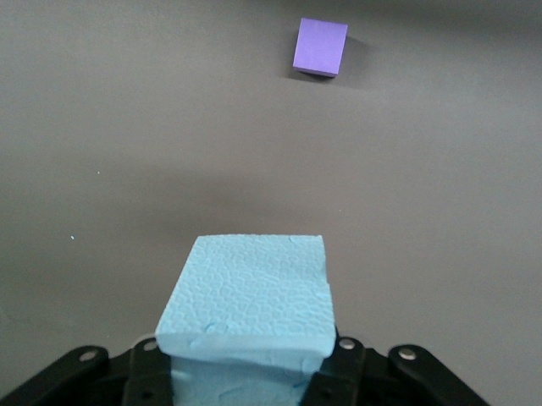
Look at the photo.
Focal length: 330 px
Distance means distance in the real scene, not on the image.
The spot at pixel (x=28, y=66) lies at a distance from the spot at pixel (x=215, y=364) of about 65.7 centimeters.
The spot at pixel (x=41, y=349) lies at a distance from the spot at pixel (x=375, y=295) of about 72.7 centimeters.
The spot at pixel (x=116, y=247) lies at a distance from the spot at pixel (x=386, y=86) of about 55.0 centimeters.
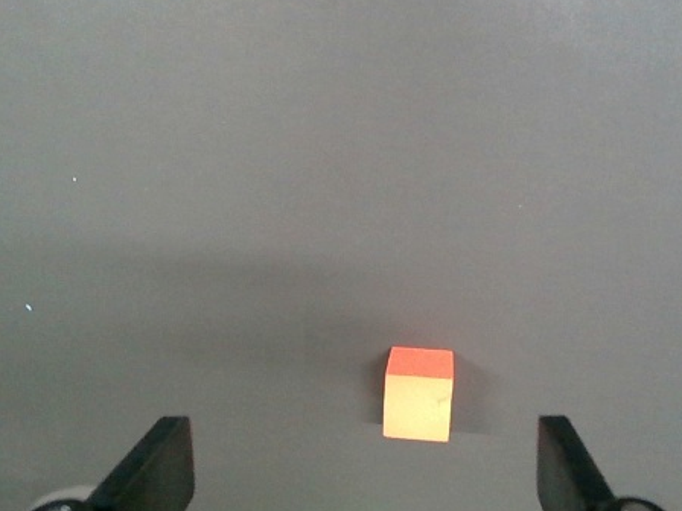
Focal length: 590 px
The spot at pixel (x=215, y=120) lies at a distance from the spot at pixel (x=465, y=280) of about 27.8 centimeters.
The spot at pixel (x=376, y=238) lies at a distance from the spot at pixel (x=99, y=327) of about 30.6 centimeters.
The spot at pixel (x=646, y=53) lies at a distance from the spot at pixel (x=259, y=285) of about 41.1 centimeters.
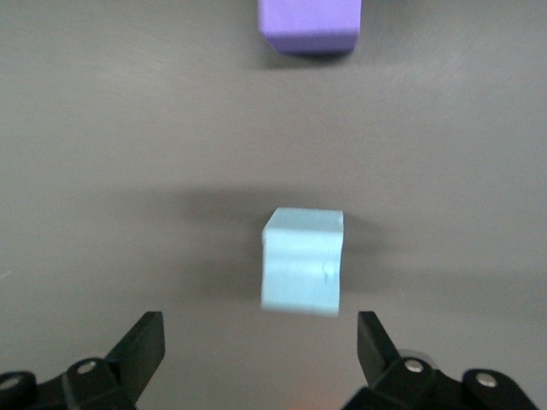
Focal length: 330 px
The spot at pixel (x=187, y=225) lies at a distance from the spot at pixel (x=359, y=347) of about 21.5 centimeters.
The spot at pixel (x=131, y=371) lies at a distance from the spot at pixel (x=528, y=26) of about 32.1 centimeters.
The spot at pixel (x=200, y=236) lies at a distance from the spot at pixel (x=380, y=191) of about 17.1 centimeters.
